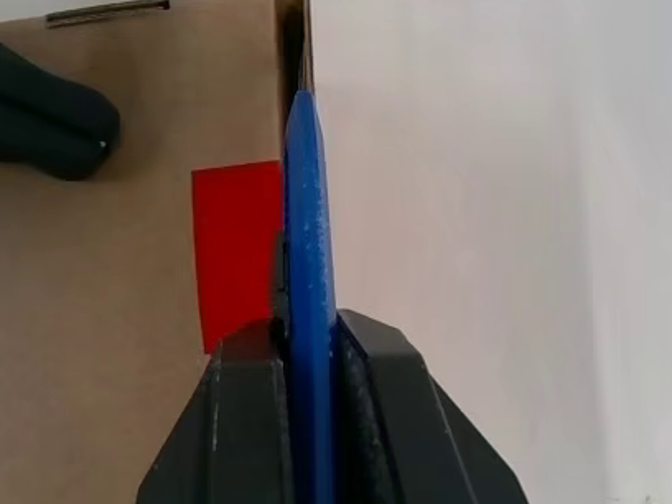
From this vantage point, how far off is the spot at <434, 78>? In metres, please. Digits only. 0.218
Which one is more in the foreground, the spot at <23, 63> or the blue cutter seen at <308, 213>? blue cutter seen at <308, 213>
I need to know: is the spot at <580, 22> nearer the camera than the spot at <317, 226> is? no
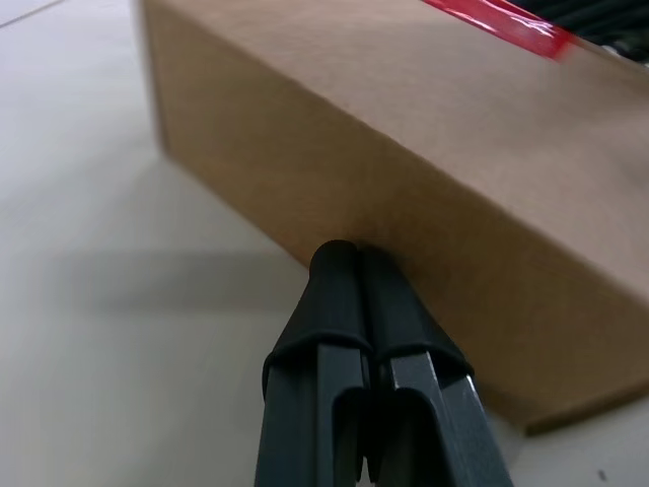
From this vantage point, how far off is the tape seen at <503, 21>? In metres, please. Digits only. 0.143
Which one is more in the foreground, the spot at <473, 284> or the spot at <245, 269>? spot at <473, 284>
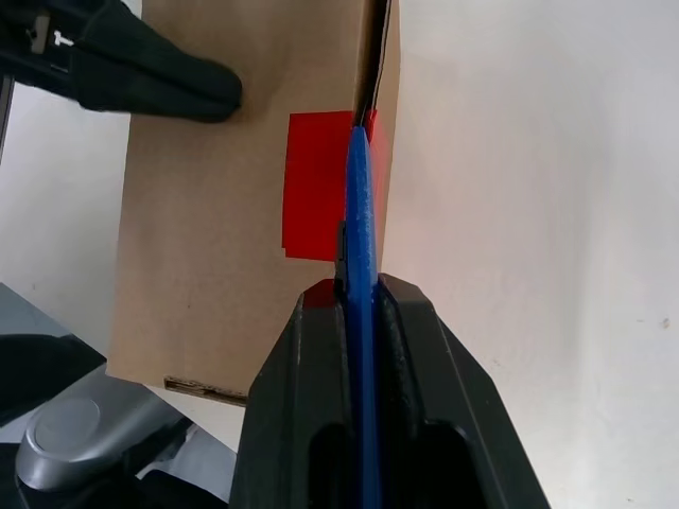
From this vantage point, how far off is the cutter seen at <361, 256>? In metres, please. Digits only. 0.083
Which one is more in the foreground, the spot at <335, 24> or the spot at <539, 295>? spot at <335, 24>
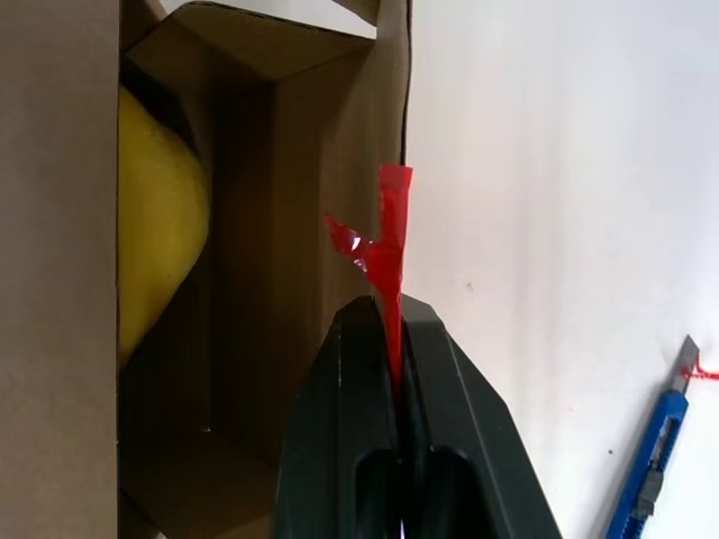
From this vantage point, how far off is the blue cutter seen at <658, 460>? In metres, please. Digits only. 0.204
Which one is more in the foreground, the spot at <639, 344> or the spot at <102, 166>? spot at <102, 166>
